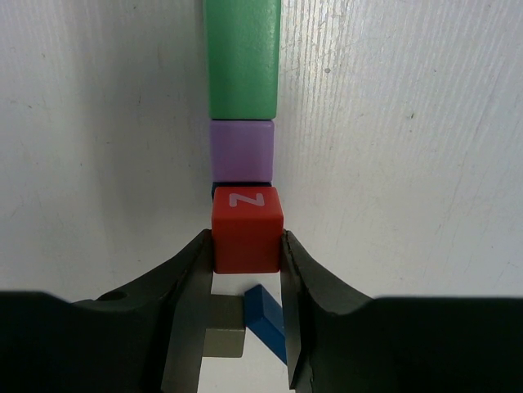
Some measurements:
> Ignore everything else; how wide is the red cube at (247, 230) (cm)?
approximately 2.9 cm
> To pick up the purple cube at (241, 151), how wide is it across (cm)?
approximately 2.8 cm
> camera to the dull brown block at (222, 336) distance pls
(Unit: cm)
approximately 20.5 cm
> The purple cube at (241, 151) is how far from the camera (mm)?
approximately 147 mm
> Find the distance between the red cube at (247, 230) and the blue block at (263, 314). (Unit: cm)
approximately 9.2 cm
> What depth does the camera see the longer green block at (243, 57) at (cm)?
approximately 12.8 cm
